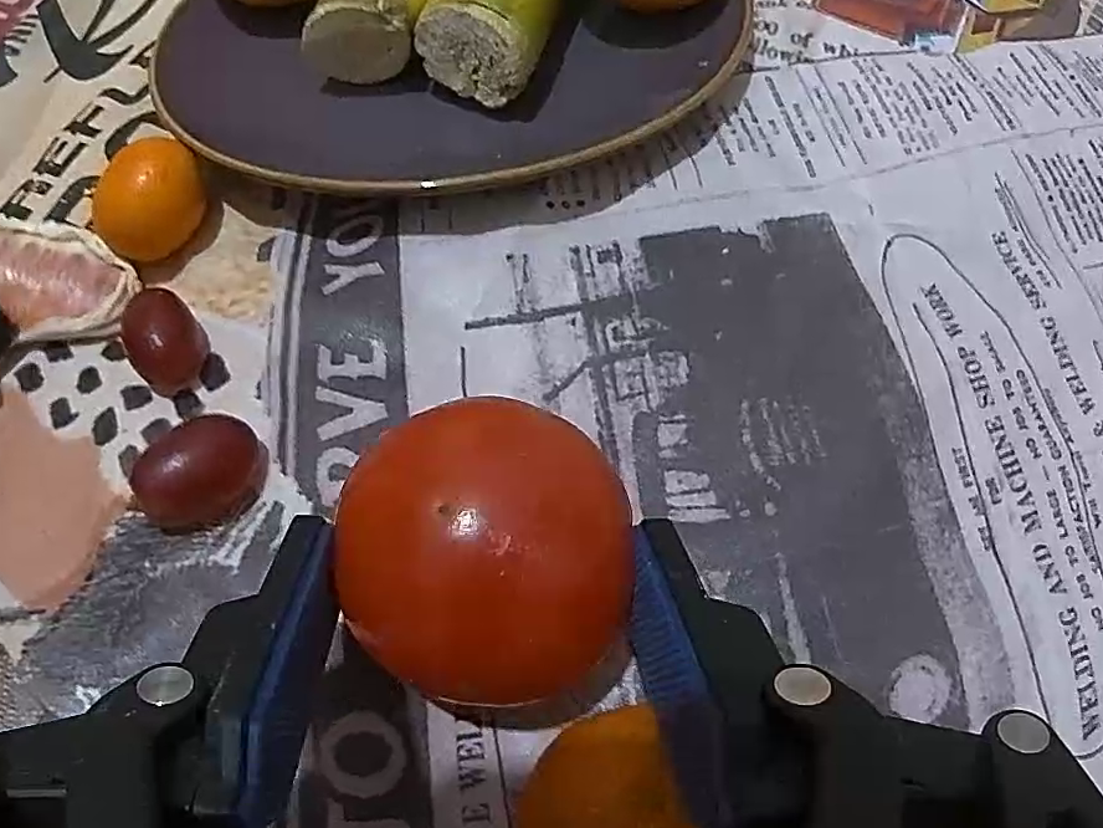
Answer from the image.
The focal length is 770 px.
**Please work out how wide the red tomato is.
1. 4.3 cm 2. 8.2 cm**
1

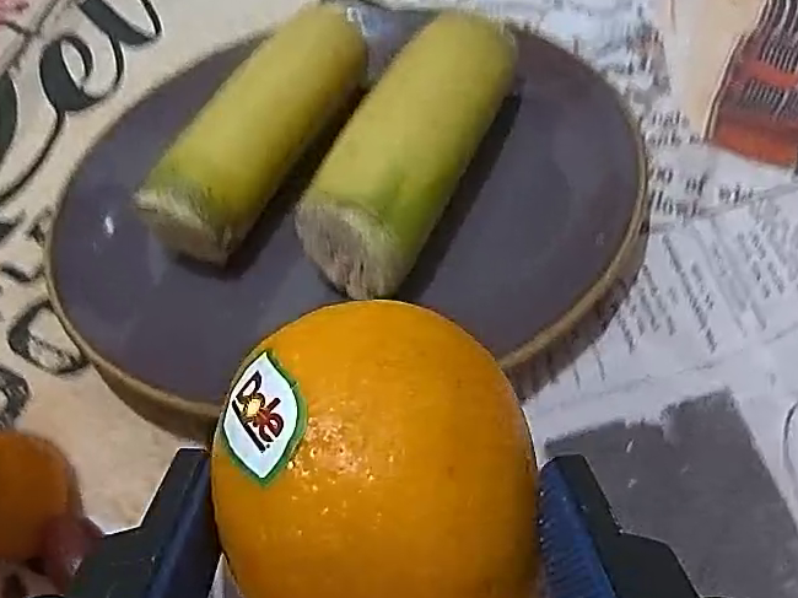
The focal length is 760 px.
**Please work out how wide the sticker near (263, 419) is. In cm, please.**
1.3 cm

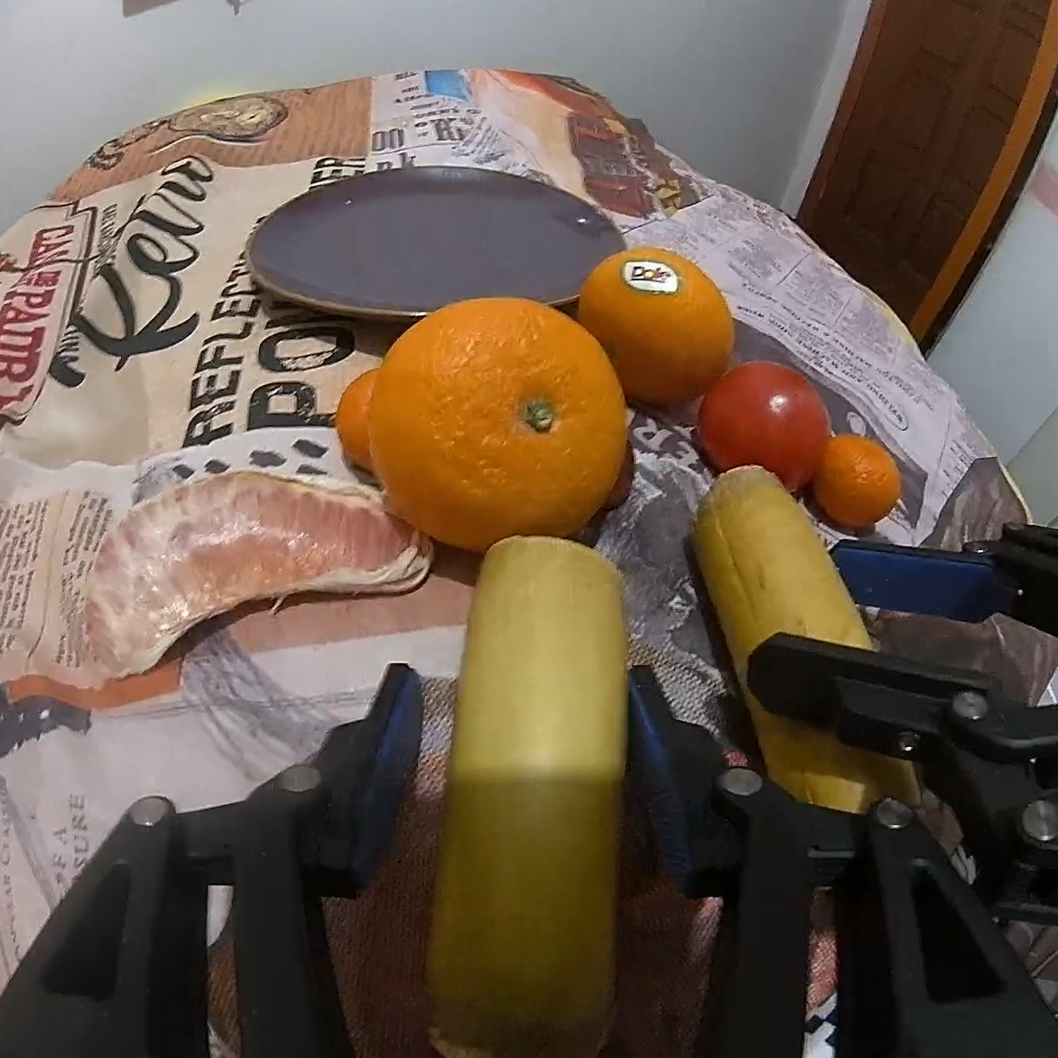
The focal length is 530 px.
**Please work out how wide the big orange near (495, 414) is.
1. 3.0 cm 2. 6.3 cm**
2

